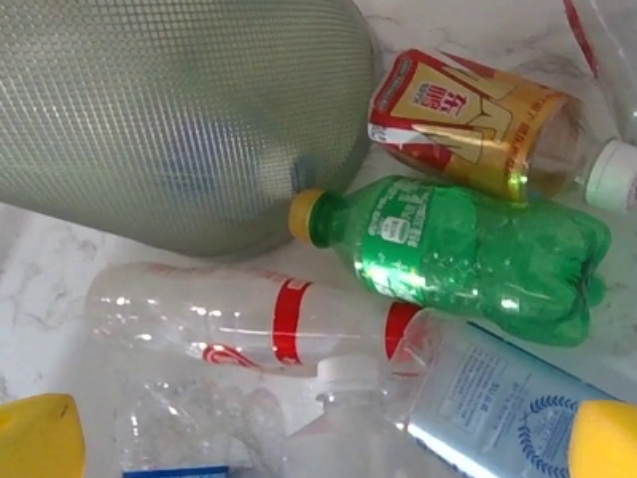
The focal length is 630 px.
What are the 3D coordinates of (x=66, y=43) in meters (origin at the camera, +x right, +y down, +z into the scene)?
(-0.089, -0.068, 0.215)

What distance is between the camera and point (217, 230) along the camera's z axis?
0.351m

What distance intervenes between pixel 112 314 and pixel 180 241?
0.218 feet

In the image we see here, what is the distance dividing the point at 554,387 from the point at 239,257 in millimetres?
211

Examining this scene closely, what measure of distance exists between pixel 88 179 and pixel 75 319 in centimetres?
23.9

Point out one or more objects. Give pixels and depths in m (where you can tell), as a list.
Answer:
- green bottle (483, 255): 0.272 m
- clear red-banded bottle (244, 319)
- white-capped clear bottle (363, 470)

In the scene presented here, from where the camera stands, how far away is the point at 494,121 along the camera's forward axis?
0.282 meters

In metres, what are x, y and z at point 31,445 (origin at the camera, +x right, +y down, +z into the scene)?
(-0.036, 0.026, 0.081)

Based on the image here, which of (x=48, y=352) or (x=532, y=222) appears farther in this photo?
(x=48, y=352)

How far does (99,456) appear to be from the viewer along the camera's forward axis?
1.398 ft

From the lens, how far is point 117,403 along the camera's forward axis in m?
0.432

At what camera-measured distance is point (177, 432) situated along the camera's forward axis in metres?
0.397

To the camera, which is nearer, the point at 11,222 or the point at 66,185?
the point at 66,185

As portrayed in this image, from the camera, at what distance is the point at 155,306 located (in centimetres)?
36.3

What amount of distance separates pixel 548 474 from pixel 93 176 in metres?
0.218

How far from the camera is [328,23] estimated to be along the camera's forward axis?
0.332 m

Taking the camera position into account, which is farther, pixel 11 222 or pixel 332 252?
pixel 11 222

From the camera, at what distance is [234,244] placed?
37.4 centimetres
